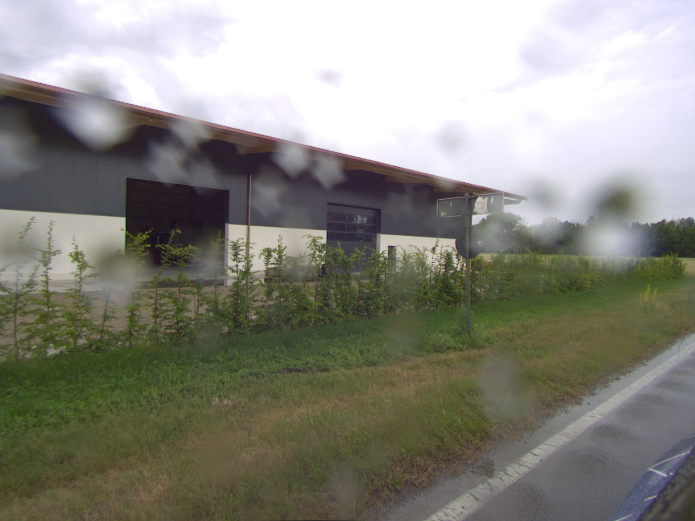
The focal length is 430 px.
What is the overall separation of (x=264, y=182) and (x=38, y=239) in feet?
42.1

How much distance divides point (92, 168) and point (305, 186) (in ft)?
44.1

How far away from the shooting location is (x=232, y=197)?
1009 inches

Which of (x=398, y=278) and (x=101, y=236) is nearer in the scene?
(x=398, y=278)

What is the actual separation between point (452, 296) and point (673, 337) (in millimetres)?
5503

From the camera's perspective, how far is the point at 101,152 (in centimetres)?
2039

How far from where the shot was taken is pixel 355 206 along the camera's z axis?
3386cm

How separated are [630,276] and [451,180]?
41.9 ft

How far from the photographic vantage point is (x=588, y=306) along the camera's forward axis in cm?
1537

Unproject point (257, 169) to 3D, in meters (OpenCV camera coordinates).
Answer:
(-5.45, -5.28, 25.65)

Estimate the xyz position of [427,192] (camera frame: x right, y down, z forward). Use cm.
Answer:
(719, -593, 3973)

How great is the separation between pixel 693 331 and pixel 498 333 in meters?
3.72

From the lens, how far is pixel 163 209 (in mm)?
44128

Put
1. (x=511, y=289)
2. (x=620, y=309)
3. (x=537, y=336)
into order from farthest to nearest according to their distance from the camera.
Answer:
(x=511, y=289) → (x=620, y=309) → (x=537, y=336)

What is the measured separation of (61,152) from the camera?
19114 millimetres

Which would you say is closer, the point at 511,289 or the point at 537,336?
the point at 537,336

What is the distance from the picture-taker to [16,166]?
1795 cm

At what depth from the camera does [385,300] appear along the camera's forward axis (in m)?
10.3

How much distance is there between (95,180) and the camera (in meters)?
20.2

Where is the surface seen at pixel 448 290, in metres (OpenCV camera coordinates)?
(2.87, 0.84, 12.68)

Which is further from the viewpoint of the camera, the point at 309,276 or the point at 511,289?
the point at 511,289

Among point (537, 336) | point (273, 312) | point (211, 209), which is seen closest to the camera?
point (273, 312)

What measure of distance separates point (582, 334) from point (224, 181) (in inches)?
836
